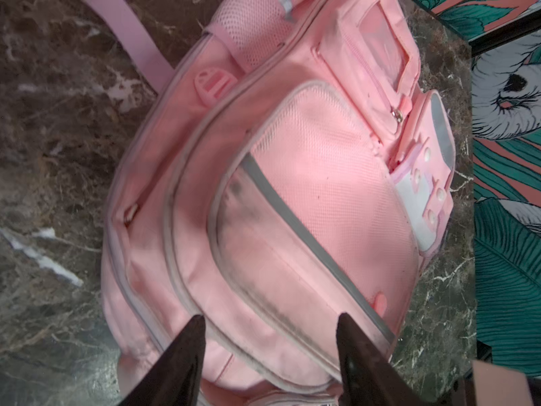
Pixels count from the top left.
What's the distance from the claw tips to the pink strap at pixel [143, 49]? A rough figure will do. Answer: 22 cm
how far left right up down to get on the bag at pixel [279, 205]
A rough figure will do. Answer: right: 1 cm, then up: 2 cm
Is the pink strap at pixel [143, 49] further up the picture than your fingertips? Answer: yes
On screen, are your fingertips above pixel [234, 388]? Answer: yes
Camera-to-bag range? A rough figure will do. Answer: 14 cm
